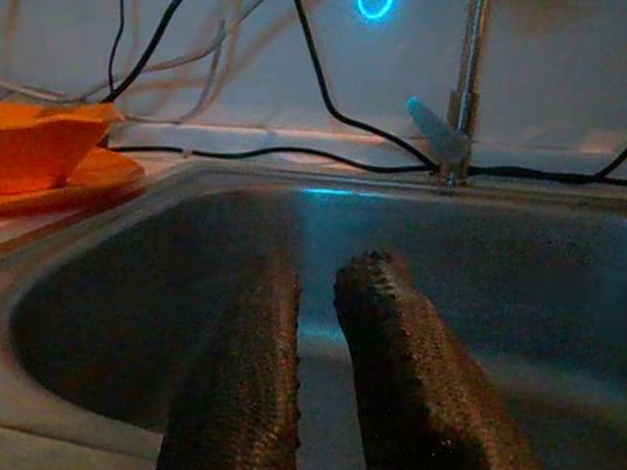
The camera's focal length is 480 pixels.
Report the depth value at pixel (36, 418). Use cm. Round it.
13 centimetres
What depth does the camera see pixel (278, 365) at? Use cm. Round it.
7 centimetres
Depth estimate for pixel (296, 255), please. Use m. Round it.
0.42 metres
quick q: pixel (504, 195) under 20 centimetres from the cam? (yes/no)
no
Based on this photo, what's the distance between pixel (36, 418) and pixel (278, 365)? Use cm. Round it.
10 centimetres
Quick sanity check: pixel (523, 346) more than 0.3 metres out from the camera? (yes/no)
yes
